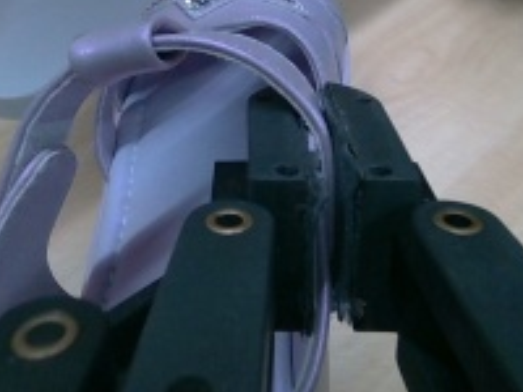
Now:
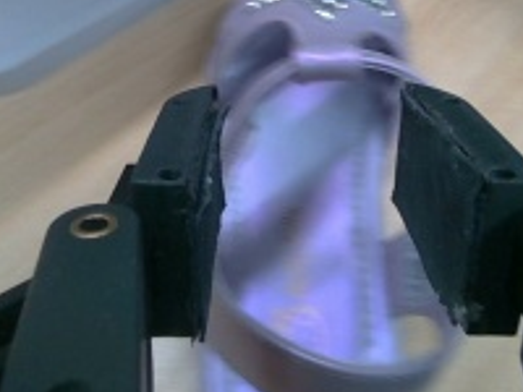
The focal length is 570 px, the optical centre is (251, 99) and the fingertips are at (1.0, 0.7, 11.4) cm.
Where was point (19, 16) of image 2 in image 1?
[48, 36]
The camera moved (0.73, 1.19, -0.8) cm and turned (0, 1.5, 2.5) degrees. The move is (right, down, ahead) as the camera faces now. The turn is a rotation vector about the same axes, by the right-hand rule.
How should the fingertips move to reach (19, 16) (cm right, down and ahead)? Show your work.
Match in image 1: (48, 36)
Lens distortion: small
Without the rotation = (48, 36) rotated by (0, -1.5, -2.5) degrees = (28, 45)
Shift in y = 45 - 16 = 29 px
Pixels from centre = 45 - 99 = -54 px
Depth = (focal length * move down - pixels from centre * move ahead) / shift = (570 * 1.19 - (-54) * (-0.8)) / 29 = (678.3 - 43.2) / 29 = 635.1 / 29 = 21.9 cm
Right of the camera = (x - centre x) * depth / focal length = (19 - 251) * 21.9 / 570 = -8.9 cm
Down from the camera = (y - centre y) * depth / focal length = (16 - 99) * 21.9 / 570 = -3.2 cm
Offset = (right, down, depth) - fingertips = (-8.9, -3.2, 21.9) - (1.0, 0.7, 11.4) = (-9.9, -3.9, 10.5) cm
If I closed now, would that point be between the fingertips? no
